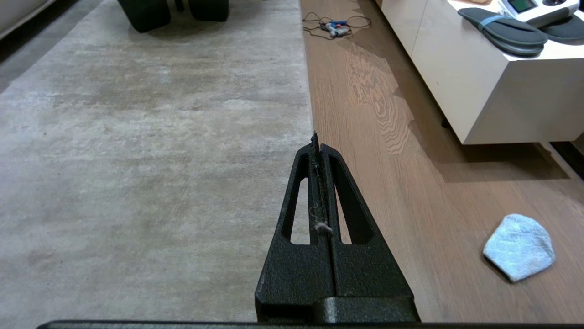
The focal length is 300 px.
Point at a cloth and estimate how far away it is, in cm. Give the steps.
Position in the image: (519, 247)
Opposite edges: (500, 270), (542, 225)
Apparent size = sqrt((542 - 500)^2 + (270 - 225)^2) = 62 px
Physical size ≈ 16.9 cm
Distance = focal length * physical size / apparent size = 300 * 16.9 / 62 = 81.8 cm
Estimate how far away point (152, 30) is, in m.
1.748
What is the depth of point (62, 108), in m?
1.255
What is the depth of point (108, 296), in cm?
75.4
